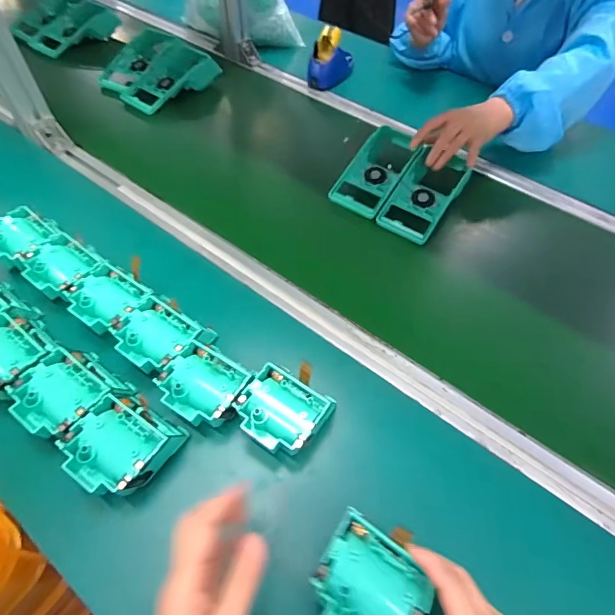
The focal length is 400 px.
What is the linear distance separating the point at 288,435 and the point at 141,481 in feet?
0.429

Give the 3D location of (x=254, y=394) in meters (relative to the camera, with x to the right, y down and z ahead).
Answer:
(-0.049, 0.081, 0.383)

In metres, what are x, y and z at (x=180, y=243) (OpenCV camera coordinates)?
(-0.166, -0.086, 0.544)

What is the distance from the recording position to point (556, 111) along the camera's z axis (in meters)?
0.600

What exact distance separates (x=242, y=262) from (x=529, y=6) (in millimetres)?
773

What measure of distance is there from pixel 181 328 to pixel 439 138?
47.3cm

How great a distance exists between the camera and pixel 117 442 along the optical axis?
0.360 meters

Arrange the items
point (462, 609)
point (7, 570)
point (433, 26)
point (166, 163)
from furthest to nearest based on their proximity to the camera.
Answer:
point (166, 163), point (433, 26), point (7, 570), point (462, 609)

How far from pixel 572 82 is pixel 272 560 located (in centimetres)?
77.3

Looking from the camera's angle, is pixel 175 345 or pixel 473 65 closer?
pixel 175 345

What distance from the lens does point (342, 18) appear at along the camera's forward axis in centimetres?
211.7

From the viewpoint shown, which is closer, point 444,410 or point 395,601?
point 395,601

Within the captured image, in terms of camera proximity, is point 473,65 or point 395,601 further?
point 473,65

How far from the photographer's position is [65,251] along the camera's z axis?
1.585 feet

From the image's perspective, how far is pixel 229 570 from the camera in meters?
0.259

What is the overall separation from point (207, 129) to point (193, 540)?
2.690ft

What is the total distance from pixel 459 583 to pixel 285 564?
0.162 meters

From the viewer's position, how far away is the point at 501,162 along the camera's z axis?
722 millimetres

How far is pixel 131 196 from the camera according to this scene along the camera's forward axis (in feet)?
1.942

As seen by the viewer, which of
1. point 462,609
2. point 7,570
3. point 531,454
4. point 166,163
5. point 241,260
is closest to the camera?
point 462,609

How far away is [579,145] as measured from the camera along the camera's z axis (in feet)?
2.331

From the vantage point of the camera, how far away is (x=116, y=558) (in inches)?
13.78

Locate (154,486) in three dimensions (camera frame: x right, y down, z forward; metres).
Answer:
(-0.137, 0.160, 0.378)
